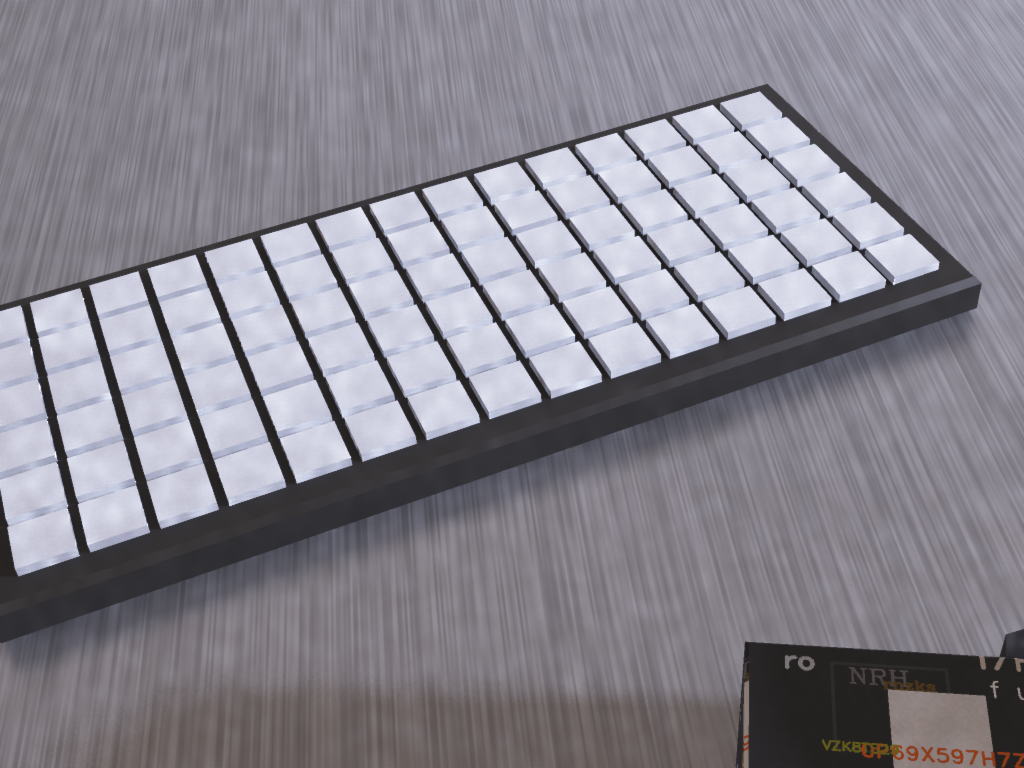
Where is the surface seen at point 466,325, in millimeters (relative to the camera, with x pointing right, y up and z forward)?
(-14, 18, 424)

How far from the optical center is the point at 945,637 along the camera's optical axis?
0.35 m

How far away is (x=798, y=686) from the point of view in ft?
0.88

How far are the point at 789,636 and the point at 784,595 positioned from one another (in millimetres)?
13

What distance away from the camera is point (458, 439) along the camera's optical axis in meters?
0.39

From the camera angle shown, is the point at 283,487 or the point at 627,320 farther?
the point at 627,320

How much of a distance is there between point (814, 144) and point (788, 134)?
0.01m

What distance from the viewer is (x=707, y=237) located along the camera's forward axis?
452 millimetres

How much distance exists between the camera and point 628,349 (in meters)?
0.41

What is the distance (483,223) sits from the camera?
46.1 centimetres

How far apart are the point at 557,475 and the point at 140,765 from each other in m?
0.14

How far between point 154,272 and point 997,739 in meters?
0.30

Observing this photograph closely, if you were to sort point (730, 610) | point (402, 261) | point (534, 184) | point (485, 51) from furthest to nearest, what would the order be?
1. point (485, 51)
2. point (534, 184)
3. point (402, 261)
4. point (730, 610)

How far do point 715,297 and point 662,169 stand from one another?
0.07m

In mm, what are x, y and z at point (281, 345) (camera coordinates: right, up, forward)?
(-70, 12, 426)

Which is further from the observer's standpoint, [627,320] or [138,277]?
[138,277]

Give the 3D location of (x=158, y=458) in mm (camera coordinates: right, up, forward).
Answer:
(-99, -21, 391)

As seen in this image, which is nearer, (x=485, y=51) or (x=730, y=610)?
(x=730, y=610)

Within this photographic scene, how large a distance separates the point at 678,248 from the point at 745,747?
215mm

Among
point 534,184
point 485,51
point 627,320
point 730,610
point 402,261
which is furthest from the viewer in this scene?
point 485,51

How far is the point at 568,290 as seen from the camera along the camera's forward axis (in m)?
0.43

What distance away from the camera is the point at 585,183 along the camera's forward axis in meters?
0.47

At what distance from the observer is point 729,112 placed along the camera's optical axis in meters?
0.50
